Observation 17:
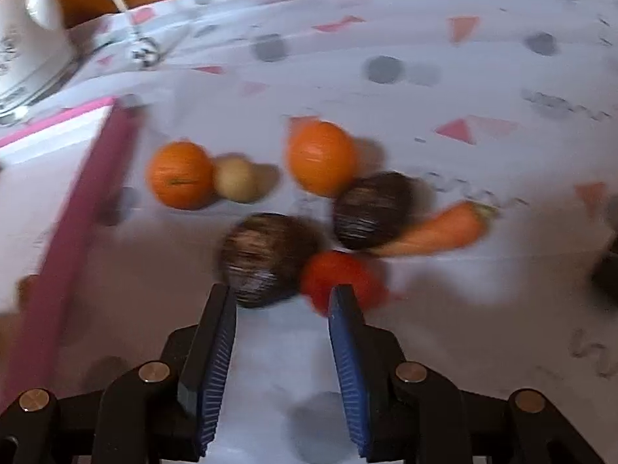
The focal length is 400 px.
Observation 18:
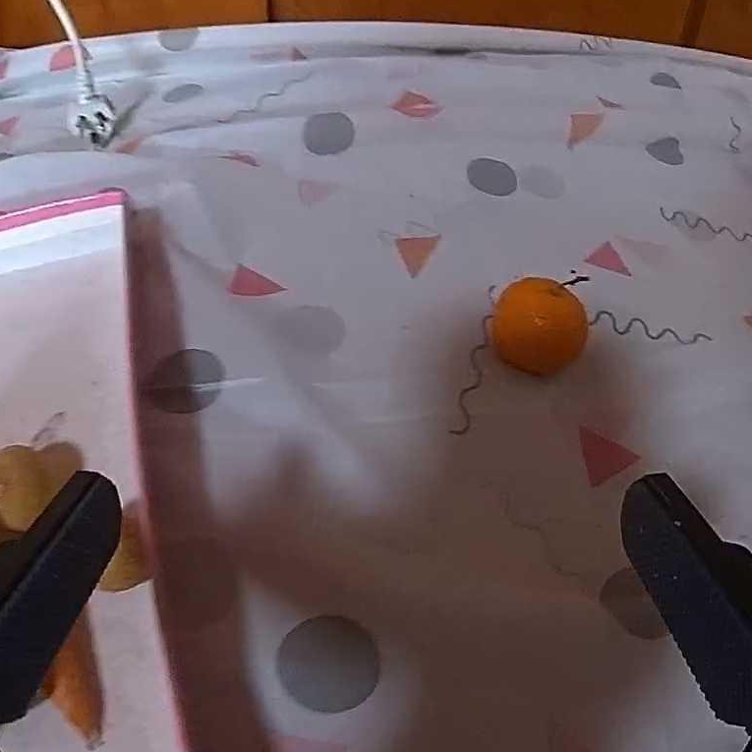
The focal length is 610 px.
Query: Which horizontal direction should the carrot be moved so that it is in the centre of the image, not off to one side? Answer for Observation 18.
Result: right
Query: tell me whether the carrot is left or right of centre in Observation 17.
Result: right
